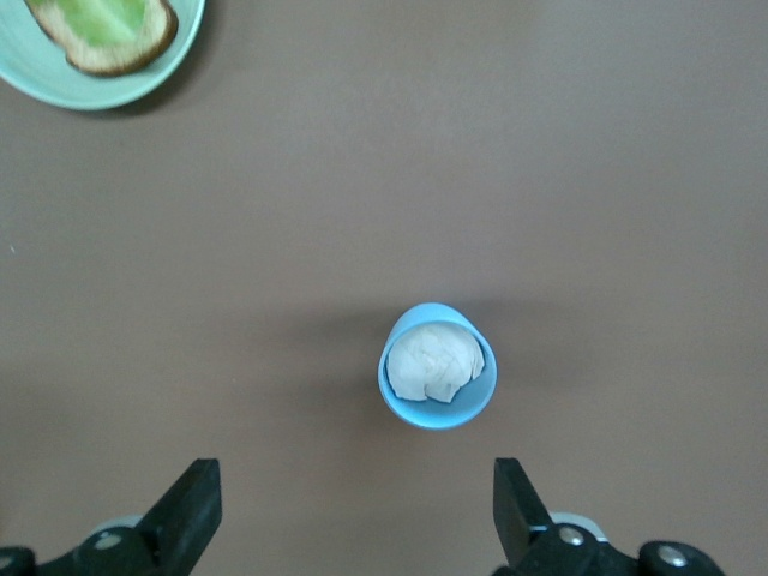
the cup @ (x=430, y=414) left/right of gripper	right
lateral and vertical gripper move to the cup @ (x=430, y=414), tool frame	4 cm to the right, 4 cm down
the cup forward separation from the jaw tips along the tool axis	17 cm
